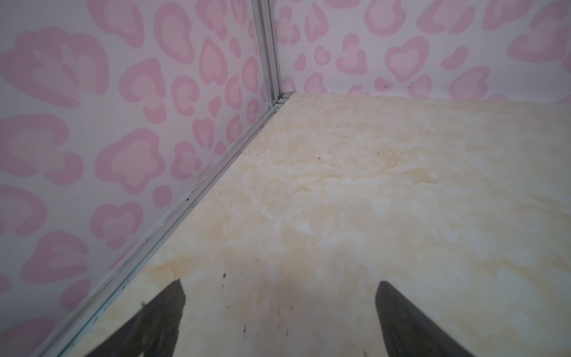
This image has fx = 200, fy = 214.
- Out of pixel (51,30) and pixel (124,28), which one is the farther away?
- Pixel (124,28).
- Out of pixel (193,22) and pixel (45,113), which one is the farther away?
- Pixel (193,22).
- Out of pixel (420,35) and pixel (332,204), which one is the farther away?
- Pixel (420,35).
